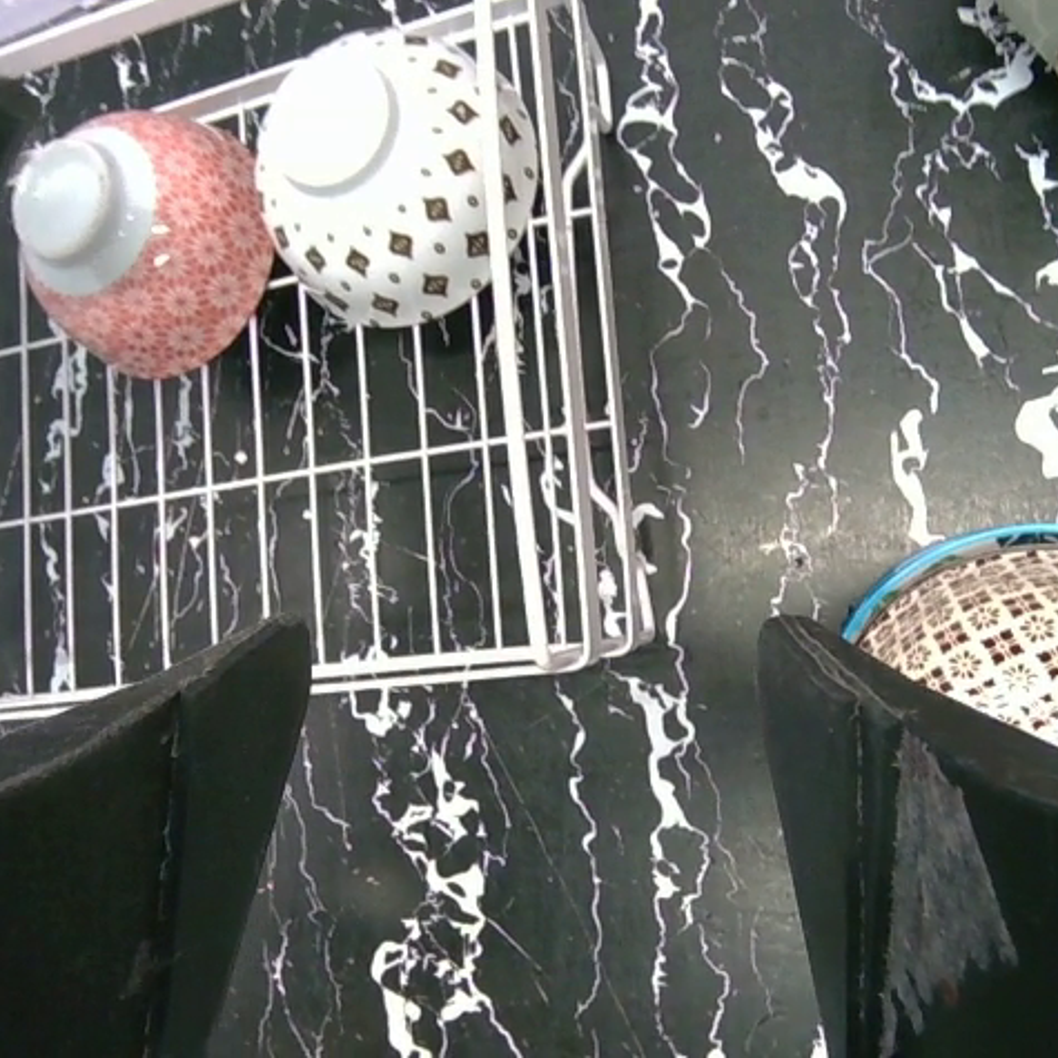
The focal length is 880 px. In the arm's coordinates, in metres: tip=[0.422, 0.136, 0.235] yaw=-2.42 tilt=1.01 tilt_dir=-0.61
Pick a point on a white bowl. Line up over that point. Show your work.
White bowl: at (379, 128)
Spot straight below the gripper: (731, 620)
Gap right in the picture ≈ -0.101 m
Gap up in the picture ≈ 0.167 m
Picture right, in the arm's axes = (cos(yaw), sin(yaw)) = (cos(-2.42), sin(-2.42)) = (-0.751, -0.661)
Picture up, in the arm's axes = (-sin(yaw), cos(yaw)) = (0.661, -0.751)
Move = gap right × picture right + gap up × picture up = -0.101 × (-0.751, -0.661) + 0.167 × (0.661, -0.751) = (0.186, -0.059) m
New position = tip + move = (0.422, 0.136) + (0.186, -0.059) = (0.608, 0.077) m
Length of the move = √(0.186² + (-0.059)²) = 0.195 m
Lined up before moving (within 0.02 m)? 0.195 ≥ 0.02, so no
